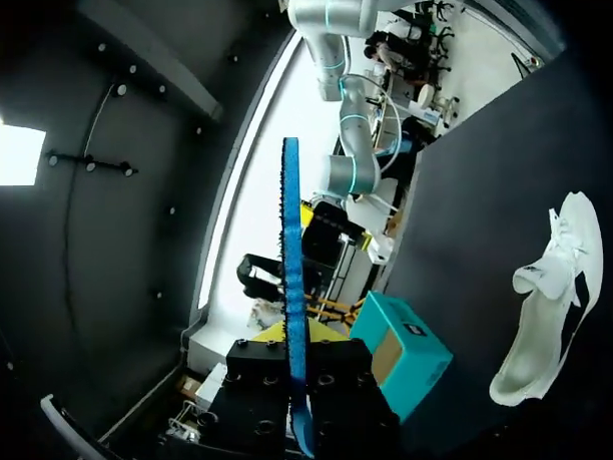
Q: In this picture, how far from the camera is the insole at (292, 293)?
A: approx. 7.4 centimetres
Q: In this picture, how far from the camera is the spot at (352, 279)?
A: approx. 316.9 centimetres
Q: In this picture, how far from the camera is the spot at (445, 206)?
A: approx. 57.6 centimetres
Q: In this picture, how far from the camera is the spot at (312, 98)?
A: approx. 305.4 centimetres
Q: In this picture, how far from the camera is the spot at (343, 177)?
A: approx. 48.3 centimetres
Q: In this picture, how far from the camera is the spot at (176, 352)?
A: approx. 288.2 centimetres
